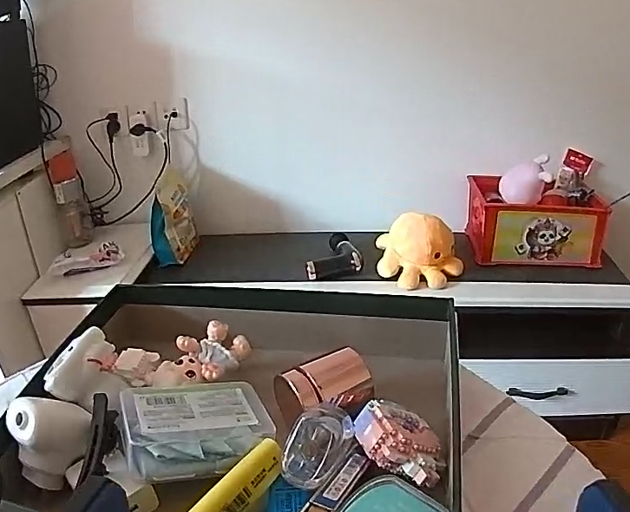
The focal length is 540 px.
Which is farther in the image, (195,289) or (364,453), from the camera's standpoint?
(195,289)

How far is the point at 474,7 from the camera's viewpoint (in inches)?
47.23

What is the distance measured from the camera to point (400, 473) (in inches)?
11.11

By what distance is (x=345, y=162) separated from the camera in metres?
1.39

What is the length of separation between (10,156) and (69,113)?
24.9 cm

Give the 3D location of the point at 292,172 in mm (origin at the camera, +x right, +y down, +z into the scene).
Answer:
(-62, -223, 1416)

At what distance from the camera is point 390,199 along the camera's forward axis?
4.675ft

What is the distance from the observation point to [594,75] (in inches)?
48.31

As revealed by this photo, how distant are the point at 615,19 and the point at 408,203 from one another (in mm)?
780

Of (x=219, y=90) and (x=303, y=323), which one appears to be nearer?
(x=303, y=323)

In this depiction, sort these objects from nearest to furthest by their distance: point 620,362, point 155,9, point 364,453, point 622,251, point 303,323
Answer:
1. point 364,453
2. point 303,323
3. point 620,362
4. point 155,9
5. point 622,251

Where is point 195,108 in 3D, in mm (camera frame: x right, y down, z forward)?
(-315, -396, 1360)

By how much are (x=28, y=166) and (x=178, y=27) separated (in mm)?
519

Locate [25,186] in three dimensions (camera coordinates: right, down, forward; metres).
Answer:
(-0.729, -0.197, 1.208)

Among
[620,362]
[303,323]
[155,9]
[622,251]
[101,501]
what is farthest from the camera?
[622,251]

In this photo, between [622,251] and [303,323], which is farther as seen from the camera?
[622,251]

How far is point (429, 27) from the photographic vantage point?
123.4 centimetres

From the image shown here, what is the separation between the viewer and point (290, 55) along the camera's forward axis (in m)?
1.29

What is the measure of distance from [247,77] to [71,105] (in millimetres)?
516

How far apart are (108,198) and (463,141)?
98.6cm

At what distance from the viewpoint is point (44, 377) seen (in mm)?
329

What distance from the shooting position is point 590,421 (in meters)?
1.20

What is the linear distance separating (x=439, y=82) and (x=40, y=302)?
112.1cm
